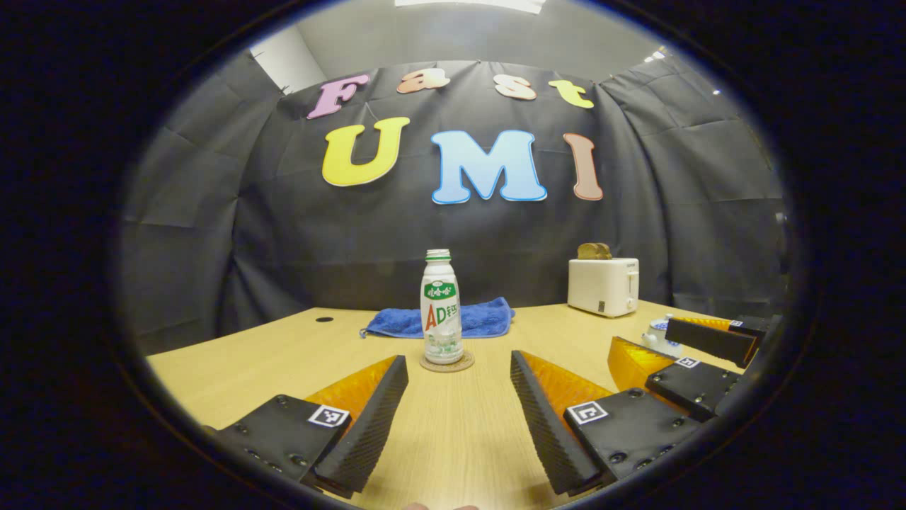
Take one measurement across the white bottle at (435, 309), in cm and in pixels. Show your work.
Real size ~ 6.1 cm
Opposite edges: (420, 310), (460, 308)
Size in the image = sqrt((460 - 420)**2 + (310 - 308)**2) = 40 px
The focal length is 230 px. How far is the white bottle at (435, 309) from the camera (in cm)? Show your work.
Distance from the camera = focal length * real size / size in the image = 230 * 6.1 / 40 = 35.1 cm
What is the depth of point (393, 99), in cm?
66.3
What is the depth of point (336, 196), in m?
0.68
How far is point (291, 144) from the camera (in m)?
0.66
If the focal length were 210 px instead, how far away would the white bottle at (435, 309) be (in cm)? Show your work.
Distance from the camera = focal length * real size / size in the image = 210 * 6.1 / 40 = 32.0 cm
